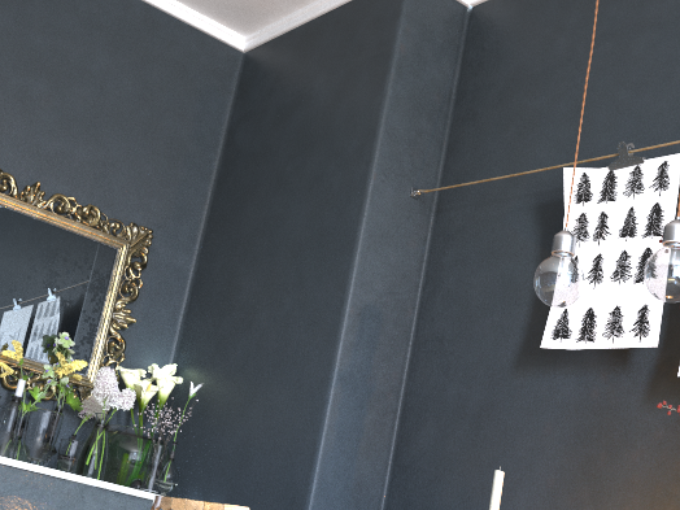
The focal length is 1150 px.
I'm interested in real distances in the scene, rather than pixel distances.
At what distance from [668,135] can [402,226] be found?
1.01 meters

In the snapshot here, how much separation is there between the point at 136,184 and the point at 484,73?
1.47 meters

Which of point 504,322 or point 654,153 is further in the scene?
point 504,322

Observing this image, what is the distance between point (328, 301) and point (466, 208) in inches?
22.7

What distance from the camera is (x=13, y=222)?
4.27m

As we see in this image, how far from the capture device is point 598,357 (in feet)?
10.8

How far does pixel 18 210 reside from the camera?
4282 millimetres

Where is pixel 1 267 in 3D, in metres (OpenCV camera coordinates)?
(-1.24, 0.05, 4.22)

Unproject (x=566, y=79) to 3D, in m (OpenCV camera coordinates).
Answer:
(0.74, -0.57, 3.79)

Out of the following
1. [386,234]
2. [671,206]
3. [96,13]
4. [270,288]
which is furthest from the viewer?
[96,13]

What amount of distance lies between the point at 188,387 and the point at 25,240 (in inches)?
32.9

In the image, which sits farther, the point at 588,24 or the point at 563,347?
the point at 588,24

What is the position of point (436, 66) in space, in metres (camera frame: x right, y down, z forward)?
(0.35, -0.68, 4.21)

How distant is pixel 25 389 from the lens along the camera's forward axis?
419 centimetres

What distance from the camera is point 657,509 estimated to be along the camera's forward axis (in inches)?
116

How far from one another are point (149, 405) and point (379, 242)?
125 cm

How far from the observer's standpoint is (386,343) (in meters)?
3.89

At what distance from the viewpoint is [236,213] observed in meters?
4.62

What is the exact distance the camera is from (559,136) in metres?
3.72

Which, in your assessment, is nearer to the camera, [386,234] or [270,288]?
[386,234]

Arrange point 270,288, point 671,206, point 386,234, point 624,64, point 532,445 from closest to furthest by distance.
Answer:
point 671,206, point 532,445, point 624,64, point 386,234, point 270,288

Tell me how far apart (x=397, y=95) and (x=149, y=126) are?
3.83 feet

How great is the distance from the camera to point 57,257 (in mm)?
4362
